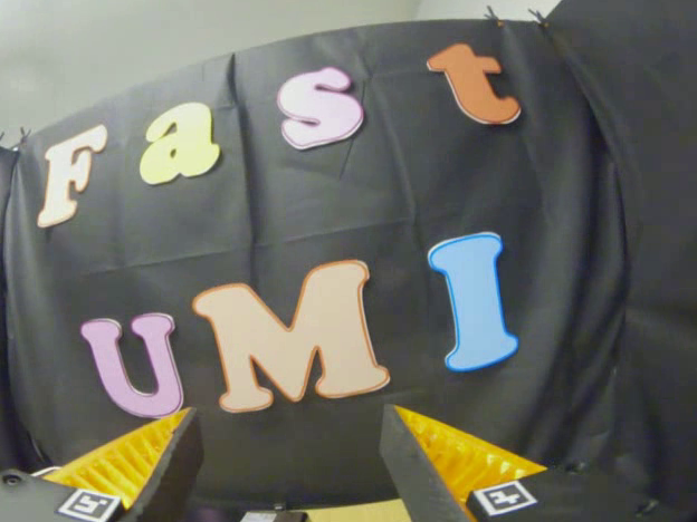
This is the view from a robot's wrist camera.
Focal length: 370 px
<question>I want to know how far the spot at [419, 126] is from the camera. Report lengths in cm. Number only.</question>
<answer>74.5</answer>
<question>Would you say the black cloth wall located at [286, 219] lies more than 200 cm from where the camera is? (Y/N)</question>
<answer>N.</answer>
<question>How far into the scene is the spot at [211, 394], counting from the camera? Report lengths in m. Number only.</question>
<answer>0.688</answer>
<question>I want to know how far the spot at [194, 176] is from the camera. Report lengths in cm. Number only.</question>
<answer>76.0</answer>
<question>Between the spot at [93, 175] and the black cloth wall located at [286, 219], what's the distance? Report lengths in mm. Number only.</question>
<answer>587</answer>
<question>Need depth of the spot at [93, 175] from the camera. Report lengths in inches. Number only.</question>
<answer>31.2</answer>
